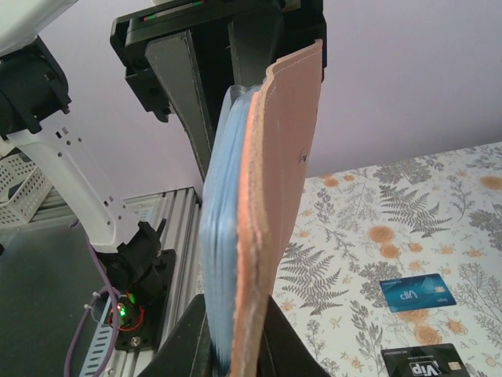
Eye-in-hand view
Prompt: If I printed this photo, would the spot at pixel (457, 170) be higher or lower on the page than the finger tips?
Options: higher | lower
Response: higher

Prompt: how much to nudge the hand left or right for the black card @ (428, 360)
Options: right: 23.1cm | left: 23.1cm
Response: right: 23.1cm

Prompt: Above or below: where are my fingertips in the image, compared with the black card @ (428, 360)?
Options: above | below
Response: above

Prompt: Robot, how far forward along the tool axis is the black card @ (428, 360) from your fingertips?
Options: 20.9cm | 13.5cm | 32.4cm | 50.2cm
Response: 20.9cm

